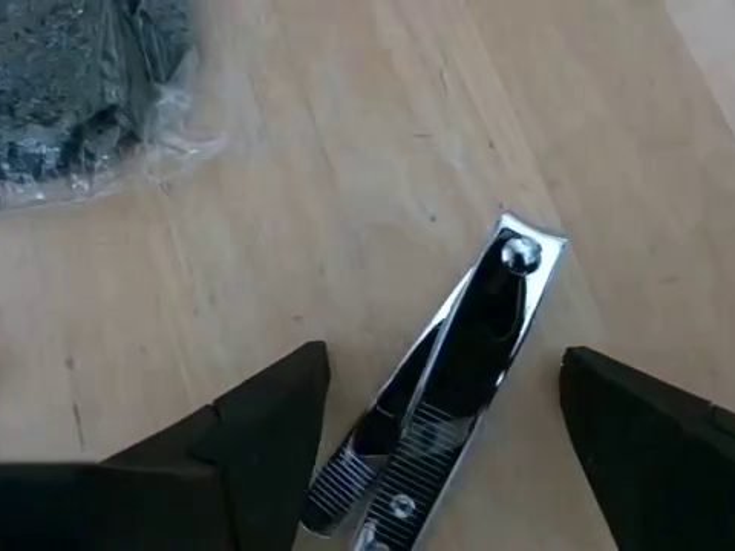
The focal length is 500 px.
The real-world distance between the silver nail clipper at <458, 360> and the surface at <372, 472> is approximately 27mm.
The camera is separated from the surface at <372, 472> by 95mm.
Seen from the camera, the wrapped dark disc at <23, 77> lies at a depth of 107mm.
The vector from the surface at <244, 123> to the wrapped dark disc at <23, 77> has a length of 47mm.
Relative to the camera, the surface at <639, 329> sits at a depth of 96mm.
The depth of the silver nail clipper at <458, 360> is 97mm.
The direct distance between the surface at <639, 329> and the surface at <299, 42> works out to 94mm.
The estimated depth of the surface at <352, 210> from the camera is 102mm.
